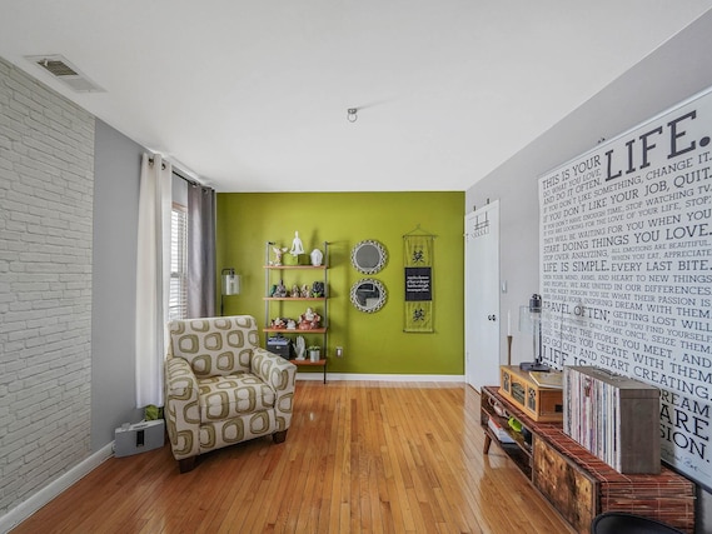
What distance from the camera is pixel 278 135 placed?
2.49m

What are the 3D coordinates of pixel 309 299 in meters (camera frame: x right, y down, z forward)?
(-0.60, 0.41, 4.02)

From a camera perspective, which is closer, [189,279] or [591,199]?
[591,199]

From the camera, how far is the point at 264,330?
397cm

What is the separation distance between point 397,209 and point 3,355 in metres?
3.76

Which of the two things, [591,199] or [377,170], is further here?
[377,170]

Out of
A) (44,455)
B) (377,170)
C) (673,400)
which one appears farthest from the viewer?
(377,170)

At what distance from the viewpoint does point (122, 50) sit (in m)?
1.51

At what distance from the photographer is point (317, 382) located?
4068 millimetres

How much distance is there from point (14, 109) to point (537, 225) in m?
3.43

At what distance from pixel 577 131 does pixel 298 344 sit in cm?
339

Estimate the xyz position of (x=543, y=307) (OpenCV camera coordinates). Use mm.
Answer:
(1364, 294, 2409)

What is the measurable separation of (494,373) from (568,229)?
70.0 inches

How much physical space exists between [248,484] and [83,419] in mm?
1213

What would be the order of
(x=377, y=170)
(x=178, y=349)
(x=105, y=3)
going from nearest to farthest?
1. (x=105, y=3)
2. (x=178, y=349)
3. (x=377, y=170)

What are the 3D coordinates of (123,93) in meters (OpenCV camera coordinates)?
(-1.43, -1.06, 1.87)

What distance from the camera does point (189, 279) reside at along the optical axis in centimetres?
347

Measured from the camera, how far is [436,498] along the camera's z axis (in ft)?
6.45

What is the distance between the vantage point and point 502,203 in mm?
3176

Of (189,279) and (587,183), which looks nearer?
(587,183)

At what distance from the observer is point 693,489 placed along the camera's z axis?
1.41 m

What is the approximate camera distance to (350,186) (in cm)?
400

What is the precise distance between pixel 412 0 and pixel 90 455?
3277mm
